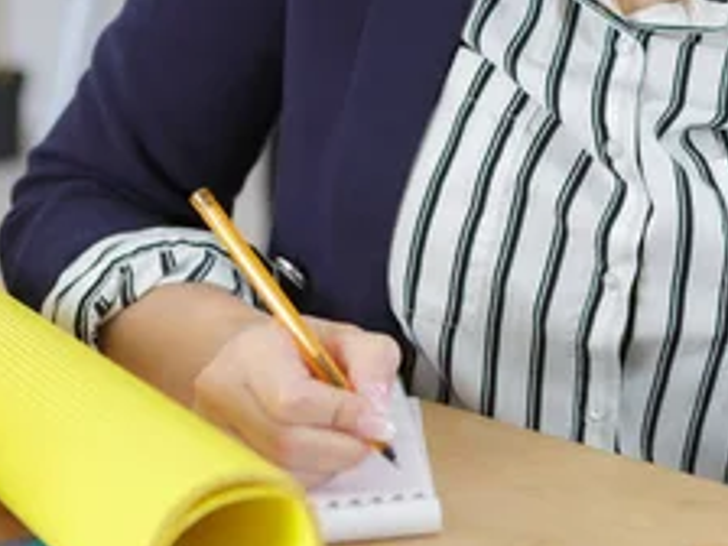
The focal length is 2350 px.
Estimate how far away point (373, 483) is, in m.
0.980
